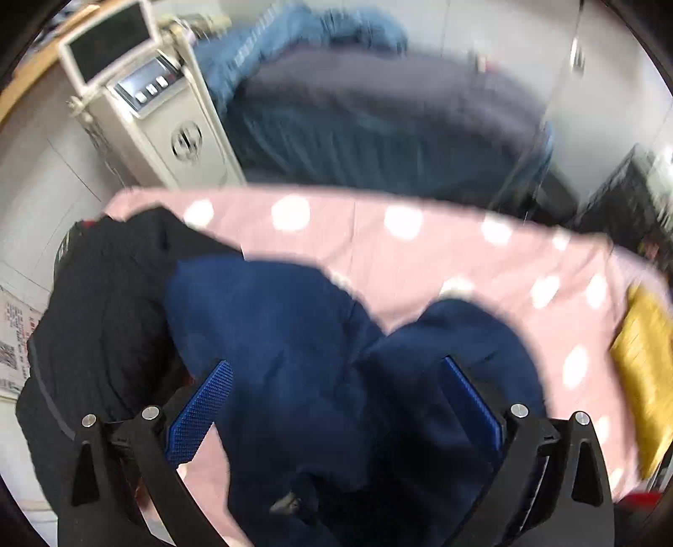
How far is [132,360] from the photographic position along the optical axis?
208 millimetres

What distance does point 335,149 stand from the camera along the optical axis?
3.190ft

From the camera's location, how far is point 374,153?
88.7cm

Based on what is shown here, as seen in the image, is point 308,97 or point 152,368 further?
point 308,97

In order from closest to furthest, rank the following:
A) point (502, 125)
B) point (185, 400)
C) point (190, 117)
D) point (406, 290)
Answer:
1. point (185, 400)
2. point (406, 290)
3. point (502, 125)
4. point (190, 117)

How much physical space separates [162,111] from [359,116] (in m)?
0.695

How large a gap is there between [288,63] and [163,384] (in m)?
1.144

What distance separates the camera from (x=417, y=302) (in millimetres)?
382

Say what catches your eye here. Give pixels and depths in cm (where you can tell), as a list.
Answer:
- pink polka-dot bedspread (421, 253): 41.5 cm
- crumpled navy blue fabric garment (320, 362)
- screen (111, 42)
- folded black knit garment (105, 303)

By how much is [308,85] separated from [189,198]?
64.0cm

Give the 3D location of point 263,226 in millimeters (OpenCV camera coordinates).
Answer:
(-126, -99, 434)

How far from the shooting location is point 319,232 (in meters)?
0.418

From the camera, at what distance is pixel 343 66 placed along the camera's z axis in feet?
2.332

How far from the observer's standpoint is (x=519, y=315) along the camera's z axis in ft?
1.213

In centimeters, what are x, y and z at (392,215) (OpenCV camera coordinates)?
(9.9, -11.8, 43.6)

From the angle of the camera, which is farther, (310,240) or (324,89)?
(324,89)

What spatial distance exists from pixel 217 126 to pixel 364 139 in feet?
2.002

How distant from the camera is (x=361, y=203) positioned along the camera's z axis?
1.460 ft
